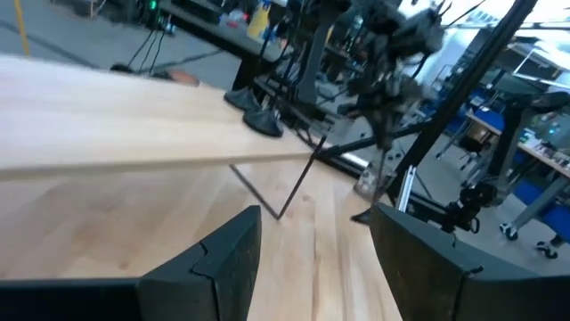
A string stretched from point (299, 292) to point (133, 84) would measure 1.2 feet.
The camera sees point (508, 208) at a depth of 13.0 feet.
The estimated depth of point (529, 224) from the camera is 12.5 feet.
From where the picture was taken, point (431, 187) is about 12.0 feet away.
